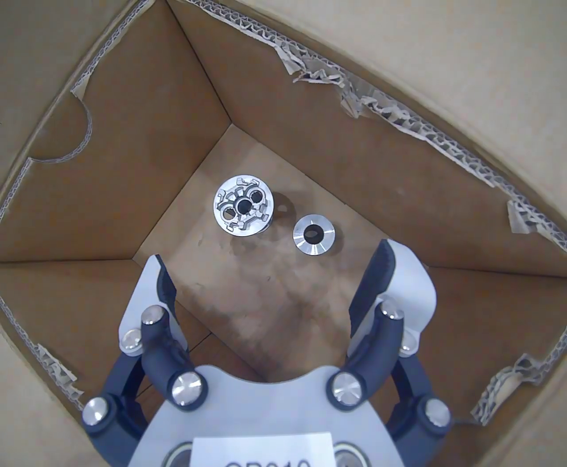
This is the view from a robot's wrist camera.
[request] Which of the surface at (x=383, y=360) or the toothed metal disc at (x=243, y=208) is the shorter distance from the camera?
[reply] the surface at (x=383, y=360)
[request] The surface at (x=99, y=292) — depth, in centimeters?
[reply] 20.1 cm
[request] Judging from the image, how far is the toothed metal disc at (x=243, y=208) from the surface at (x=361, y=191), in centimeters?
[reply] 11.2 cm
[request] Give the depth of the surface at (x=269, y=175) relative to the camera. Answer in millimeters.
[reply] 268 mm
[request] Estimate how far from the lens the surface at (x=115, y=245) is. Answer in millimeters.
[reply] 243 mm
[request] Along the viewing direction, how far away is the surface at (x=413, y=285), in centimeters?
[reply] 8.4 cm
